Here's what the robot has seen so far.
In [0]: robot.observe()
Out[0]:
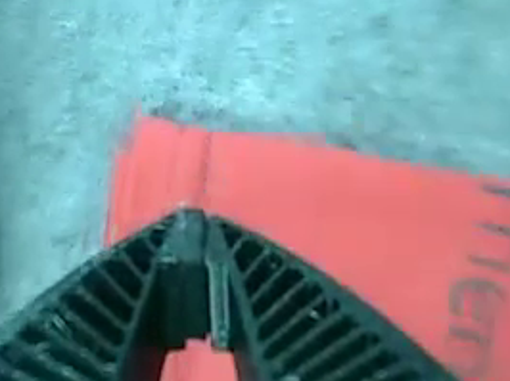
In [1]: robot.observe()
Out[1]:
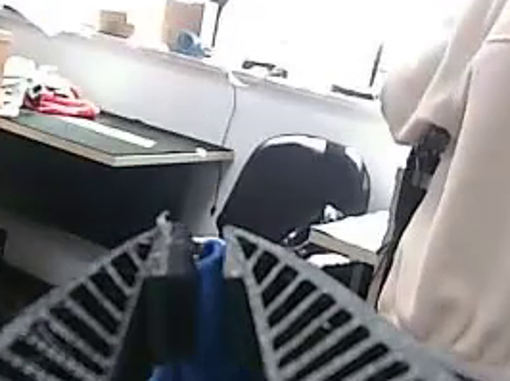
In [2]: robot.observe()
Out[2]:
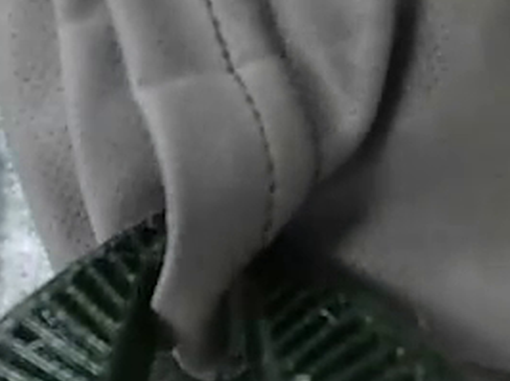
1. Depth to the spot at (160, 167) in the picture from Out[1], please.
about 249.4 cm
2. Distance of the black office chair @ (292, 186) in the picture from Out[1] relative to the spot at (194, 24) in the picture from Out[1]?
about 71.4 cm
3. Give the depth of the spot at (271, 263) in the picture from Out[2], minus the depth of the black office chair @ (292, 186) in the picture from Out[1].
-223.0 cm
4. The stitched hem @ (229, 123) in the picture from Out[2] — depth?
about 10.5 cm
